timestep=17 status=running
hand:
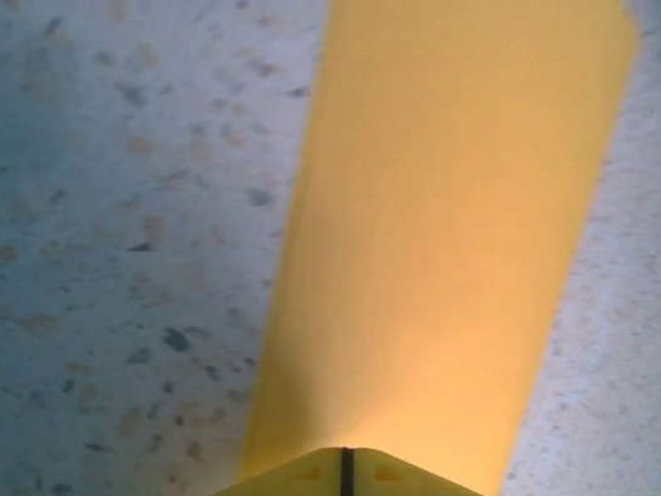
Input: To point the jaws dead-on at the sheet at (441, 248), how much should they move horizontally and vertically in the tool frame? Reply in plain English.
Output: Move 0.02 meters right and 0.03 meters up to align with the sheet at (441, 248).
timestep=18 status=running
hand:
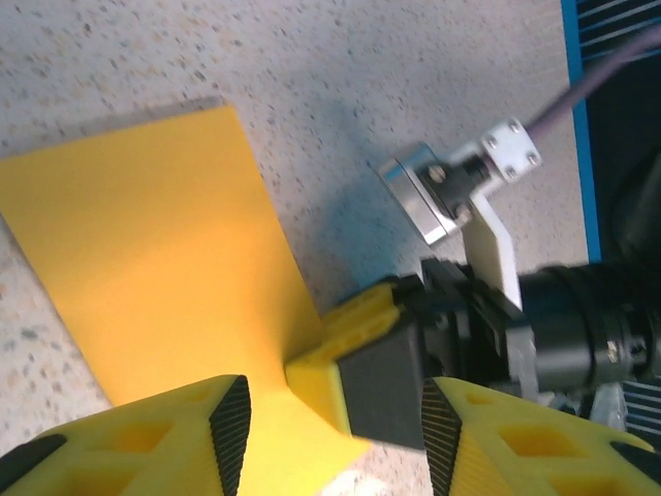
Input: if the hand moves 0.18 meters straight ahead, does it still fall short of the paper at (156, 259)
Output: no
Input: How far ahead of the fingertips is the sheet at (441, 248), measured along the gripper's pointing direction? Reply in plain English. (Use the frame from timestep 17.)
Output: Around 0.03 meters forward.
